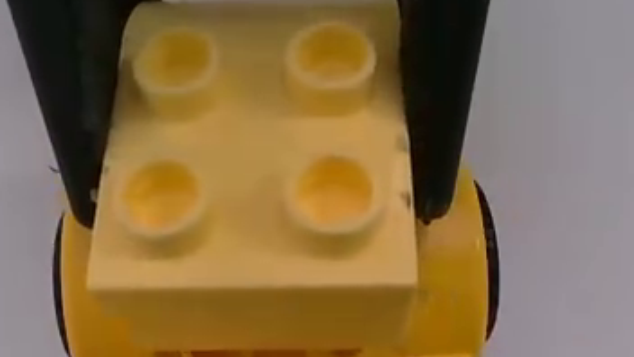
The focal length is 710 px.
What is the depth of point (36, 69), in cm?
7.3
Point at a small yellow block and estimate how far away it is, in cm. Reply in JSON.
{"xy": [254, 228], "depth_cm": 7.2}
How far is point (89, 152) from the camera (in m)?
0.08
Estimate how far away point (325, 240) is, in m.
0.07
